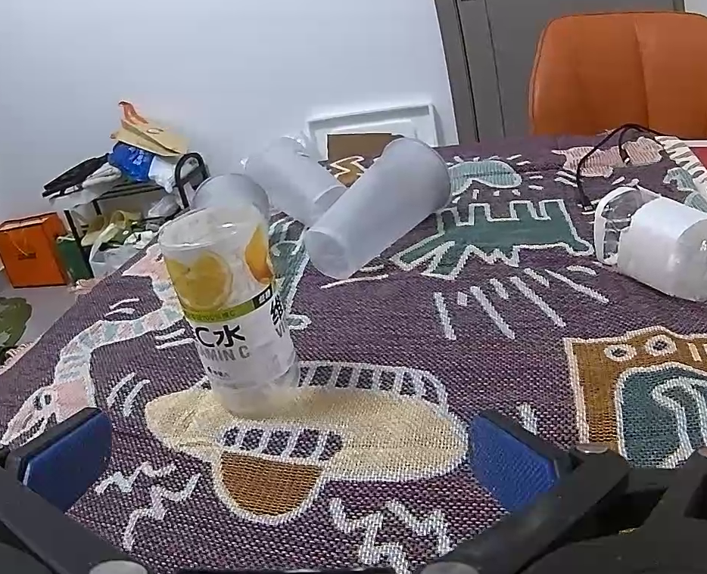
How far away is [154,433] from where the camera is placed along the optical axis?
355 mm

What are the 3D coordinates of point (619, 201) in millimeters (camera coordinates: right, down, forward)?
(207, -65, 400)

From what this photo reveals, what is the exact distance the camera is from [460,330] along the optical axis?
400 millimetres

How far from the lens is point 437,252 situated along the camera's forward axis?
19.66 inches

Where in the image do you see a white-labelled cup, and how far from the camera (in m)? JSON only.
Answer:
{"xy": [664, 244], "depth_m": 0.358}

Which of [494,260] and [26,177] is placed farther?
[26,177]

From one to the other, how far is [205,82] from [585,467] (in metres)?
2.147

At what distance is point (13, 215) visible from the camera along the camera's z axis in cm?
244.8

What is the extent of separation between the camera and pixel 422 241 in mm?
527

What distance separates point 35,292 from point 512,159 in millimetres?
2487

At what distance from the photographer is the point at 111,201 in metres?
2.197

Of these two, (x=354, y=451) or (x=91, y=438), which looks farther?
(x=354, y=451)

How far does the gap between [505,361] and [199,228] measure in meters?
0.210

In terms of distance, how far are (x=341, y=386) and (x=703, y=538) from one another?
1.043ft

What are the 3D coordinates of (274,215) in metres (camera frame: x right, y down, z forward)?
(-0.091, -0.083, 0.647)

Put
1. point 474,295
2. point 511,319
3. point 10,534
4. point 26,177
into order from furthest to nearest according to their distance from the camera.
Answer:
point 26,177
point 474,295
point 511,319
point 10,534

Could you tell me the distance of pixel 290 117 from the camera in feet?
6.595

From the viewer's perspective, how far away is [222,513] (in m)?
0.290
